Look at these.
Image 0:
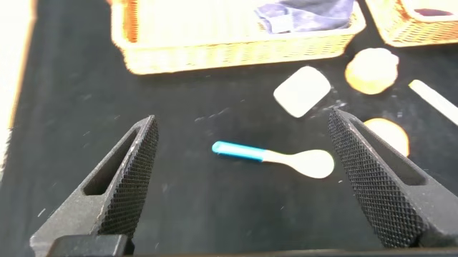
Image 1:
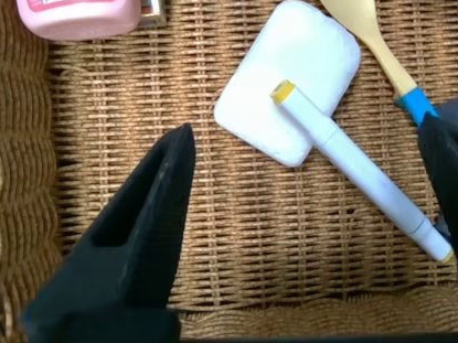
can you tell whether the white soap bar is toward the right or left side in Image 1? Right.
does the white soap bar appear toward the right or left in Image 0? Right.
